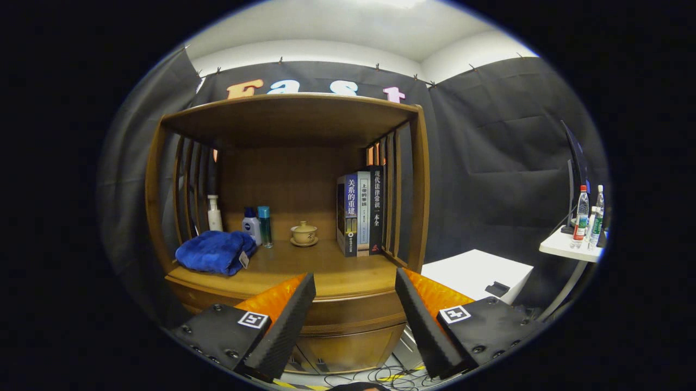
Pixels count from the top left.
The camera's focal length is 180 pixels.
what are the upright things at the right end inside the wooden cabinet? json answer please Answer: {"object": "books"}
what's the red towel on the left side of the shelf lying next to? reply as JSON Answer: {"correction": "the towel is blue, not red", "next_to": "bottles"}
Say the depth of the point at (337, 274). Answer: 35.8cm.
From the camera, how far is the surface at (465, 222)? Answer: 102.8cm.
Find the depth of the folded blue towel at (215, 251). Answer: 29.7cm.
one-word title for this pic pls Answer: Shelf
